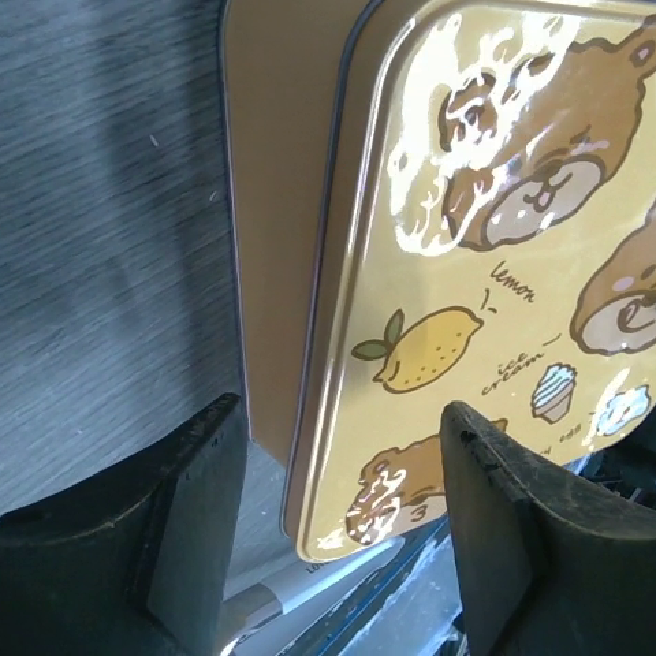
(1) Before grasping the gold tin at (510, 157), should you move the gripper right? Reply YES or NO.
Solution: YES
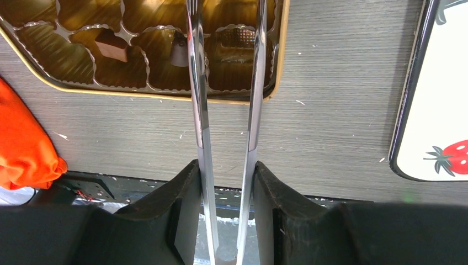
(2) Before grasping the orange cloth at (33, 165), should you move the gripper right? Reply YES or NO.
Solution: NO
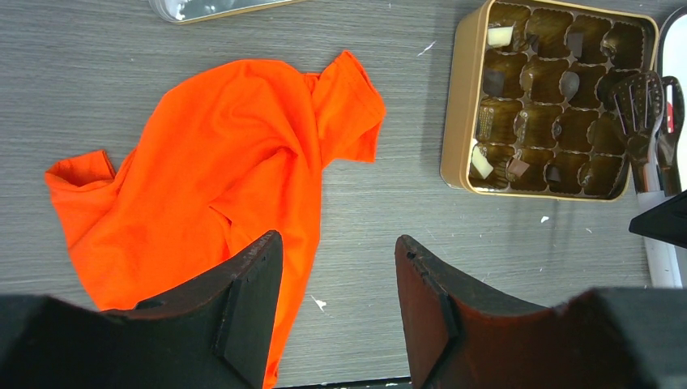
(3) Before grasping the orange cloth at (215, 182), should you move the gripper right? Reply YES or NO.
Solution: NO
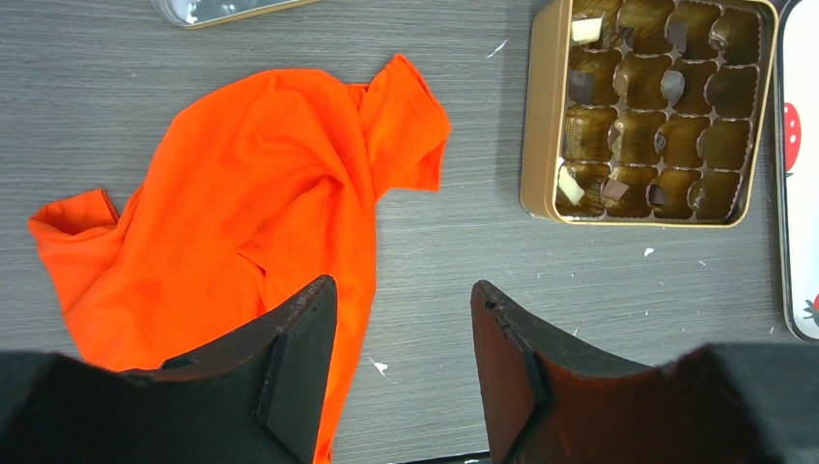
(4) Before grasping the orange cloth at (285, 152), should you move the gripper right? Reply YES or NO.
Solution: NO
